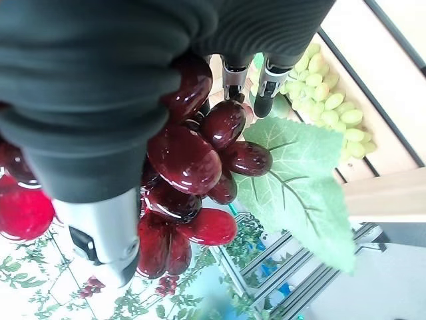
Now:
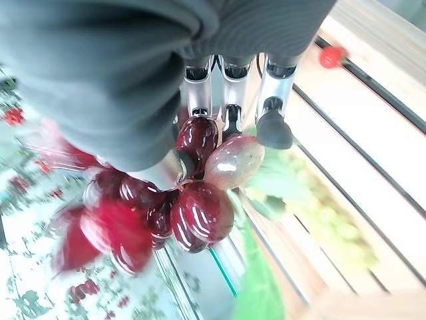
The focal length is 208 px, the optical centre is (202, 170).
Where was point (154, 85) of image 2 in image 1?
on the gripper
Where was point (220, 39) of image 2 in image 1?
on the gripper
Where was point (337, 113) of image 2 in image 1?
out of view
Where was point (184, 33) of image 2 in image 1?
on the gripper
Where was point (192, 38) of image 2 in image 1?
on the gripper
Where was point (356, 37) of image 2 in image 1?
out of view
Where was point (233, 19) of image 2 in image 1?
on the gripper
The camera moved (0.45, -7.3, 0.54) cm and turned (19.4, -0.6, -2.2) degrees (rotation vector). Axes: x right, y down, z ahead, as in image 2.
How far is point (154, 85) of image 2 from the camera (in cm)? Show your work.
In image 1: it moves with the camera, so can't triangulate
Depth ≈ 5.7 cm
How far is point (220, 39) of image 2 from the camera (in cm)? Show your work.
In image 1: it moves with the camera, so can't triangulate
Depth ≈ 7.0 cm
